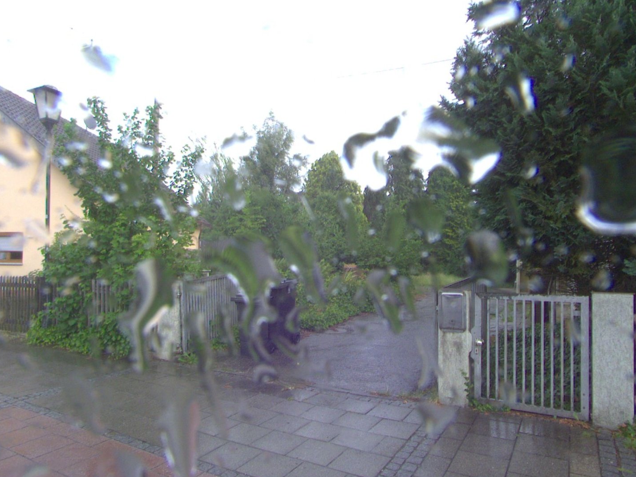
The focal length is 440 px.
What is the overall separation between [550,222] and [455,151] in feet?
4.63

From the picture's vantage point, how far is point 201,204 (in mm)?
7770

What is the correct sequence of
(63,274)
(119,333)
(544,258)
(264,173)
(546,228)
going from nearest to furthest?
(546,228) < (544,258) < (119,333) < (63,274) < (264,173)

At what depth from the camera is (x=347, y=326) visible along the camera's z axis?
8.69m

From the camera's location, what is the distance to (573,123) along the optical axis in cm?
386

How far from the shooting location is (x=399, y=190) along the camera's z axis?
132 ft

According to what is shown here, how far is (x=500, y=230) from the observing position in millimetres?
4723

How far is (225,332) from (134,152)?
11.3 ft

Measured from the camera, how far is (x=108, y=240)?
7006 mm

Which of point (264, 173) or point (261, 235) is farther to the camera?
point (264, 173)

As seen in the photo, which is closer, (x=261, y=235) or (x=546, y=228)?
(x=546, y=228)

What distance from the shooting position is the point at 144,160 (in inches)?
315

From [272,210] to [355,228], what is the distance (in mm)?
8786

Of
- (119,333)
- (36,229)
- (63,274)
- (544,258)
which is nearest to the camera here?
(544,258)

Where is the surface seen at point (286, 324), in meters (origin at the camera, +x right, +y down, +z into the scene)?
(-0.50, 1.32, 6.92)

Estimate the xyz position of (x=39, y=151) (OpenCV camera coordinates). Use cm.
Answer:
(-997, -297, 1563)

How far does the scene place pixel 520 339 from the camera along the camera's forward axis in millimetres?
6190

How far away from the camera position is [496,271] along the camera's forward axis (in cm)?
2885

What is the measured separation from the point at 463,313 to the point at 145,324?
14.8ft

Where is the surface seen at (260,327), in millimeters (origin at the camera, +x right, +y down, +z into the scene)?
(-847, 1246, 6322)

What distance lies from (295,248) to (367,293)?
422cm

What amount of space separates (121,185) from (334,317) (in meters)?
4.70

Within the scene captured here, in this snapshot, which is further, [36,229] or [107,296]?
[36,229]
